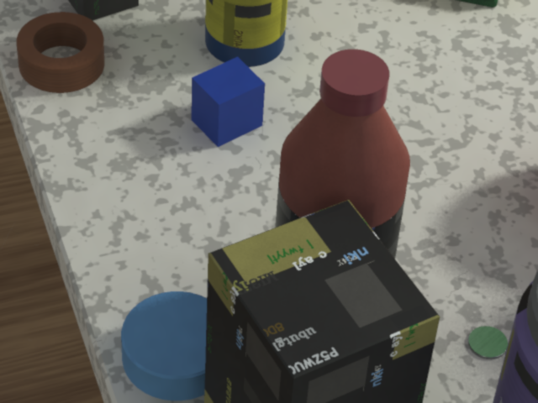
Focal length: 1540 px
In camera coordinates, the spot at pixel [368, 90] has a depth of 67.0 centimeters.
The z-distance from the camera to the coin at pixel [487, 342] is 80.2 centimeters.
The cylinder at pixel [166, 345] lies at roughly 76.8 centimeters from the camera.
